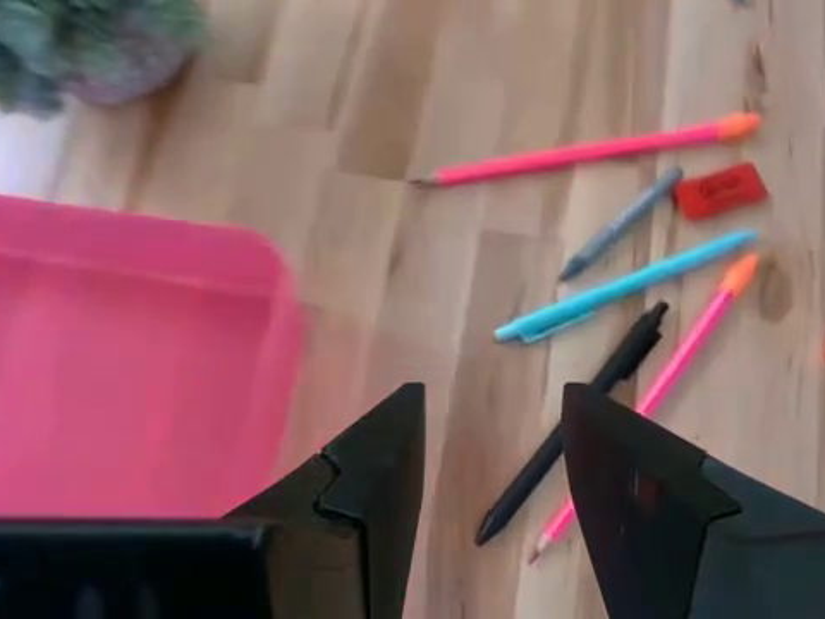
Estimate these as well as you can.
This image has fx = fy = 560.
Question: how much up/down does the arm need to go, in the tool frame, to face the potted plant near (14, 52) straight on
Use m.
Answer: up: 0.079 m

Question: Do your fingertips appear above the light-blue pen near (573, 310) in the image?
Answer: no

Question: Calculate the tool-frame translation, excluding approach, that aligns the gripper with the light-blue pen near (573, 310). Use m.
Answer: right: 0.049 m; down: 0.037 m

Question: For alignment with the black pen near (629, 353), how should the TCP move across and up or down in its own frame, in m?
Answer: right: 0.076 m; down: 0.055 m

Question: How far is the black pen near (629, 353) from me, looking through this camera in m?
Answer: 0.271 m

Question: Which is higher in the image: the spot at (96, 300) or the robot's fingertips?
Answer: the spot at (96, 300)

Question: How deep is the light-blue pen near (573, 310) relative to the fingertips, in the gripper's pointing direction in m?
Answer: 0.164 m

